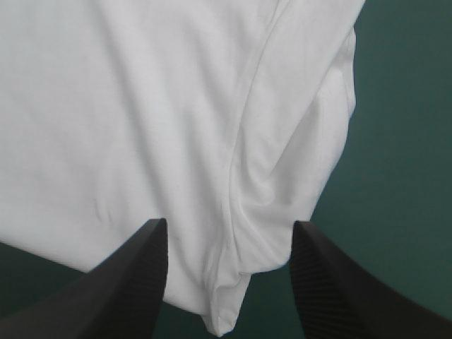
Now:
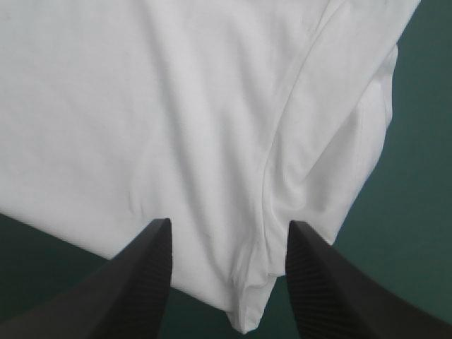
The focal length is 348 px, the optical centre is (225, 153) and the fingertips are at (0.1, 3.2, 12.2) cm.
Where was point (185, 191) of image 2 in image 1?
[152, 193]
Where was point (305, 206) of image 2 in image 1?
[272, 201]
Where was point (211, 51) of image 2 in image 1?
[169, 49]
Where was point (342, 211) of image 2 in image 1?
[309, 203]
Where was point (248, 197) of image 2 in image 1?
[215, 195]
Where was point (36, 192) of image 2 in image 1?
out of view
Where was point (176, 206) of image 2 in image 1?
[144, 210]
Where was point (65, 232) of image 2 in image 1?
[30, 244]
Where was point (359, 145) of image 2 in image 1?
[323, 135]
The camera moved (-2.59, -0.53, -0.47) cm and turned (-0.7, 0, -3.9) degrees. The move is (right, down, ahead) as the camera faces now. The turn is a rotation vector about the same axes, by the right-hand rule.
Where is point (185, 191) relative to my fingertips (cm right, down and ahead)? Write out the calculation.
Match in image 1: (152, 193)
Lens distortion: small
With the camera's turn undone = (152, 193) rotated by (0.7, 0, 3.9) degrees = (150, 184)
Shift in x = 150 - 185 = -35 px
Pixels from centre = 150 - 225 = -75 px
Depth = (focal length × move right - pixels from centre × move ahead) / shift = (348 × (-2.59) - (-75) × (-0.47)) / (-35) = (-901.32 - 35.25) / (-35) = -936.57 / (-35) = 26.8 cm
Right of the camera = (x - centre x) × depth / focal length = (185 - 225) × 26.8 / 348 = -3.1 cm
Down from the camera = (y - centre y) × depth / focal length = (191 - 153) × 26.8 / 348 = 2.9 cm
Offset = (right, down, depth) - fingertips = (-3.1, 2.9, 26.8) - (0.1, 3.2, 12.2) = (-3.2, -0.3, 14.6) cm
Between the fingers? no
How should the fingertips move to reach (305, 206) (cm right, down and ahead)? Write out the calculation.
Match in image 1: (272, 201)
Lens distortion: small
With the camera's turn undone = (272, 201) rotated by (0.7, 0, 3.9) degrees = (269, 200)
Shift in x = 269 - 305 = -36 px
Pixels from centre = 269 - 225 = 44 px
Depth = (focal length × move right - pixels from centre × move ahead) / shift = (348 × (-2.59) - 44 × (-0.47)) / (-36) = (-901.32 - (-20.68)) / (-36) = -880.64 / (-36) = 24.5 cm
Right of the camera = (x - centre x) × depth / focal length = (305 - 225) × 24.5 / 348 = 5.6 cm
Down from the camera = (y - centre y) × depth / focal length = (206 - 153) × 24.5 / 348 = 3.7 cm
Offset = (right, down, depth) - fingertips = (5.6, 3.7, 24.5) - (0.1, 3.2, 12.2) = (5.5, 0.5, 12.3) cm
Between the fingers? no
